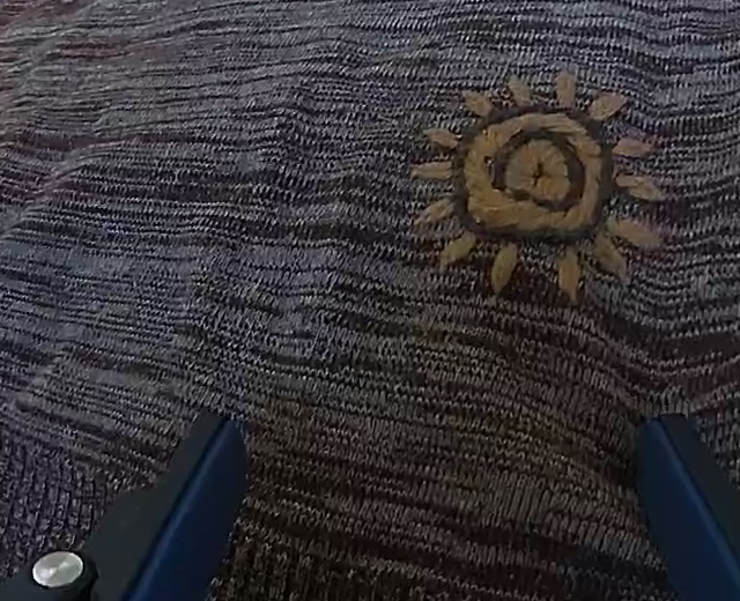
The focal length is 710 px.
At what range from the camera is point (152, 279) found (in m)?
0.171

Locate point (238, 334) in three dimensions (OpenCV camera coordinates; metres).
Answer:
(-0.029, 0.008, 0.154)

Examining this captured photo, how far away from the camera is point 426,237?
14.9 centimetres

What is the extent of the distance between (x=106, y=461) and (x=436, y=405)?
77 millimetres

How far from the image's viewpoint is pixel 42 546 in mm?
149

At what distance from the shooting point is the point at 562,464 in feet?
0.393

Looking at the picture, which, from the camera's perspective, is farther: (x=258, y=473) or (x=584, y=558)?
(x=258, y=473)

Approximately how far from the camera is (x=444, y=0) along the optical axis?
0.187 meters

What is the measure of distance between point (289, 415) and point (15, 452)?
0.078 meters

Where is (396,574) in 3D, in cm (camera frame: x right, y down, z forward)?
(0.4, 5.0, 12.2)

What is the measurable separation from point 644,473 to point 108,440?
11.5 cm

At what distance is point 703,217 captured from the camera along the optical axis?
129mm

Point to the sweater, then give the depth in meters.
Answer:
(430, 94), 0.167 meters

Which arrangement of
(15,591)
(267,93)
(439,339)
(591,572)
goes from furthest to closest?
1. (267,93)
2. (439,339)
3. (591,572)
4. (15,591)

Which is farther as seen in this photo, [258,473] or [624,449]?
[258,473]

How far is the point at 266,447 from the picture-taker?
141 millimetres

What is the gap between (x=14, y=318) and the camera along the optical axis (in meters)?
0.181

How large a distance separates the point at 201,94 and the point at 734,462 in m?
0.165
